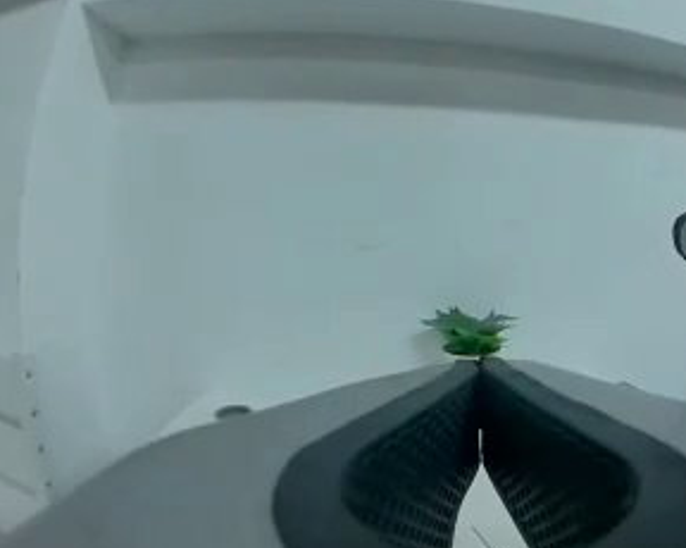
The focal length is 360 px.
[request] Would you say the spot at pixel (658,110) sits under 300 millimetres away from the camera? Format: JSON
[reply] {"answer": false}
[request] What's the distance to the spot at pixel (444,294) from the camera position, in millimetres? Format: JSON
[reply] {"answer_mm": 693}
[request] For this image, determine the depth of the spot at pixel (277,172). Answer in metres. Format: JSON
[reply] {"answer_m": 0.698}
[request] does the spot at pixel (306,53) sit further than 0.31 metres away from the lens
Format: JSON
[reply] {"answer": true}
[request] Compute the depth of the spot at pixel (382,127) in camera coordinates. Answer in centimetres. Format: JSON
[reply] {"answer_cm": 67.0}
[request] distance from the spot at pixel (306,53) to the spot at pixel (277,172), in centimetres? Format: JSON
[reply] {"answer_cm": 25.5}
